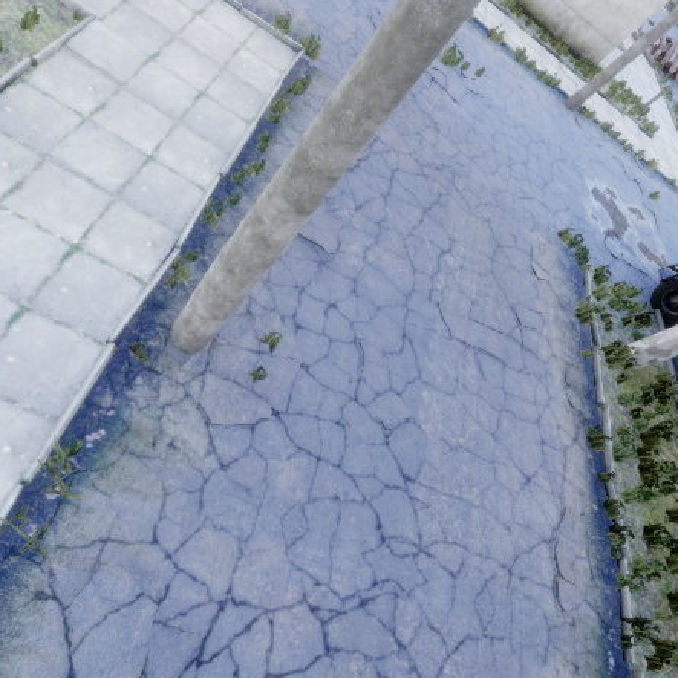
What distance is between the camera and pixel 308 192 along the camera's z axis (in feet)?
12.2

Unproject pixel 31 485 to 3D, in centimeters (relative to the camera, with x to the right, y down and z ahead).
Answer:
(-306, 143, 501)

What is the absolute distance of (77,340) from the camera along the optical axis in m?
5.70

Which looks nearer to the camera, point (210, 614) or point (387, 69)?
point (387, 69)

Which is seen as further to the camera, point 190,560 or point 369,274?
point 369,274

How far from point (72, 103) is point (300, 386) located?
17.6 feet

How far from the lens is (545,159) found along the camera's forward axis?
48.3ft

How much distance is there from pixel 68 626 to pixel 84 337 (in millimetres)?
2867

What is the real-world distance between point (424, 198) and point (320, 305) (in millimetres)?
4309

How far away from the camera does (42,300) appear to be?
565 cm

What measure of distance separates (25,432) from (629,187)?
19.6 metres

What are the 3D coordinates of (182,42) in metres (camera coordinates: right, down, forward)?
(-2.92, -5.57, 8.51)

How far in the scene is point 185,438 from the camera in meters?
5.96

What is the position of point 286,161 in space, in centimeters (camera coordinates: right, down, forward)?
(-41, -140, 370)

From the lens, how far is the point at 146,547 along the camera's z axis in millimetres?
5355

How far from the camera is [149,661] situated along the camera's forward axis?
504cm

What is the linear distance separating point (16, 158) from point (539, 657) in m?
9.82

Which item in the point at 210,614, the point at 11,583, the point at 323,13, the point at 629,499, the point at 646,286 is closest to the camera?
the point at 11,583

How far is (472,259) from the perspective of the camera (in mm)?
10513

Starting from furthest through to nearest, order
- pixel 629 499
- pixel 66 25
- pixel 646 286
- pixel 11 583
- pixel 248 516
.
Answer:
pixel 646 286
pixel 629 499
pixel 66 25
pixel 248 516
pixel 11 583

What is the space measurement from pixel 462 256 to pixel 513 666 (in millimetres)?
6929

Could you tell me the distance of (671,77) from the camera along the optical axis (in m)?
29.7

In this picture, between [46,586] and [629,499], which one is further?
[629,499]
